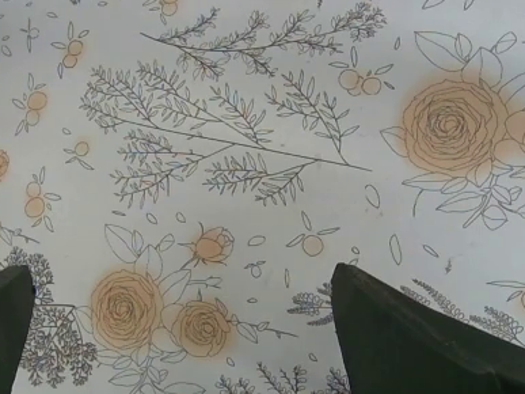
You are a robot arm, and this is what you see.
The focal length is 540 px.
Tell me: right or left, which direction moves the gripper away from the white fern-printed table cover at [69, 95]?
right
Would the fingertips move past the white fern-printed table cover at [69, 95] with the gripper advancing 10 centimetres? (yes/no)
no
